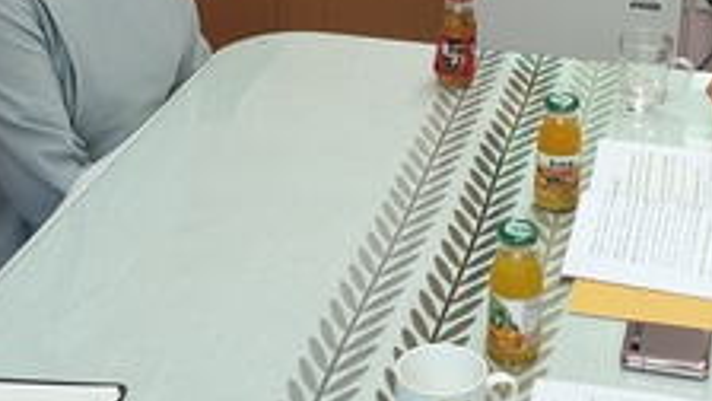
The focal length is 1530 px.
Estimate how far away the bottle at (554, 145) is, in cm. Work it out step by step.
Edge pixels: (562, 91), (555, 215)
Actual size ≈ 14.5 cm
Size in pixels = sqrt((562 - 555)^2 + (215 - 91)^2) = 124 px
Depth = focal length * actual size / size in pixels = 1530 * 14.5 / 124 = 178.9 cm
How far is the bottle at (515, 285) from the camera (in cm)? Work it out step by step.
Edge pixels: (519, 217), (512, 371)
Actual size ≈ 15.0 cm
Size in pixels = sqrt((519 - 512)^2 + (371 - 217)^2) = 154 px
Depth = focal length * actual size / size in pixels = 1530 * 15.0 / 154 = 149.0 cm
